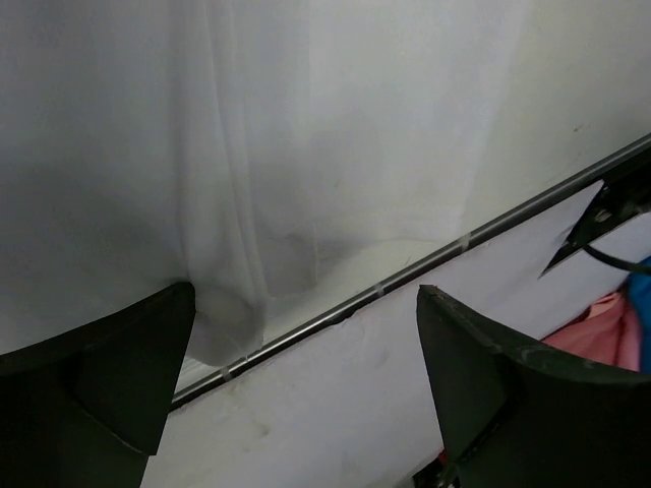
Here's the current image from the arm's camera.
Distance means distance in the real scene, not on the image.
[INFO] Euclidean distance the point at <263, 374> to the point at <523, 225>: 0.198m
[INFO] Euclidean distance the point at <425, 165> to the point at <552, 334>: 0.559m
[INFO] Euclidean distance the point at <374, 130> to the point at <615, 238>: 0.412m
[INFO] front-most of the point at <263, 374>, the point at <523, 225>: the point at <263, 374>
